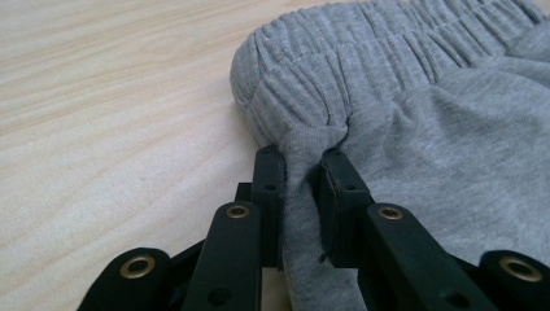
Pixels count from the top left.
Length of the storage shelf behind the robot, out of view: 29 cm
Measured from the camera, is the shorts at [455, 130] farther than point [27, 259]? yes
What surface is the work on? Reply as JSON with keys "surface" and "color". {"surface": "wood-grain tabletop", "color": "light beige"}
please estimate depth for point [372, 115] roughly 4 inches
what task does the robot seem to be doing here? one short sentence It seems to be handling a grey garment, perhaps to fold or move it.
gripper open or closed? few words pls Partly closed, fabric between the fingers
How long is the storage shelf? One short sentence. The storage shelf is 29 cm long.
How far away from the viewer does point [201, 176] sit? roughly 5 inches
